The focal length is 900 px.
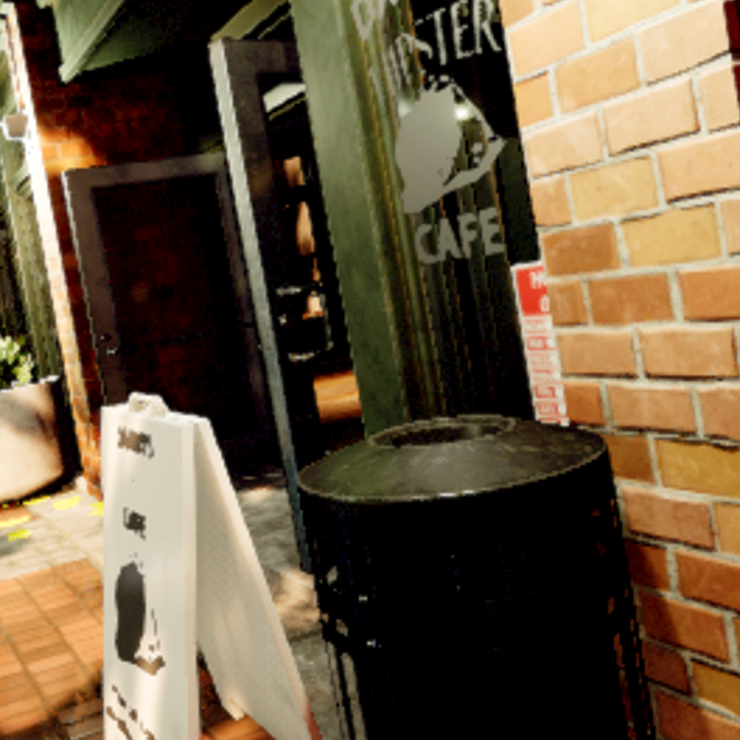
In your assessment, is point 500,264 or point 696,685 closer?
point 696,685

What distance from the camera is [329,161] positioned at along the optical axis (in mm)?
2952

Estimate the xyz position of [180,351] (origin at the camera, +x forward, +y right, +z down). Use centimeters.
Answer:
(629, -138, -14)

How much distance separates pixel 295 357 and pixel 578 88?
1.90m

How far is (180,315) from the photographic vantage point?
20.6 ft

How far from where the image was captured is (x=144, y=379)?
6144 mm

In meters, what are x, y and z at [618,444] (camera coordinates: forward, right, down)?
(2.00, 0.48, 0.15)

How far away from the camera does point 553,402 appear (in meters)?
2.55

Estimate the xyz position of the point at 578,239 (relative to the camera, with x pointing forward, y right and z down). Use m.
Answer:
(1.97, 0.41, -0.27)

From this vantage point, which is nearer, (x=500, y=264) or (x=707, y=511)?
(x=707, y=511)

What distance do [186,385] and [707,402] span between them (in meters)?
4.91

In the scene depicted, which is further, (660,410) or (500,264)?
(500,264)

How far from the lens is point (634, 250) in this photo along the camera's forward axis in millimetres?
1859

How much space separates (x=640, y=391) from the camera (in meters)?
1.92

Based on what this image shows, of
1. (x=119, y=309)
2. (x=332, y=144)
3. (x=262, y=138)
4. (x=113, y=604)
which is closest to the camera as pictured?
(x=113, y=604)

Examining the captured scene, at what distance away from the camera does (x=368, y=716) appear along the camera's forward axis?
178cm

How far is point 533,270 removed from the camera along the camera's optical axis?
2502 millimetres

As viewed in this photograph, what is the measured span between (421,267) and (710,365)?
1.21m

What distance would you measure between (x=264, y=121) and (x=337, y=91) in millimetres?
787

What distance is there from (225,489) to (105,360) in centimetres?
393

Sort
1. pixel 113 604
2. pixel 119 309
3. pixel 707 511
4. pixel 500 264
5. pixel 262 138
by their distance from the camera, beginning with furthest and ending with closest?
pixel 119 309, pixel 500 264, pixel 262 138, pixel 113 604, pixel 707 511

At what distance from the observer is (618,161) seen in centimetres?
184

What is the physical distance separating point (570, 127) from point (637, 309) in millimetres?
391
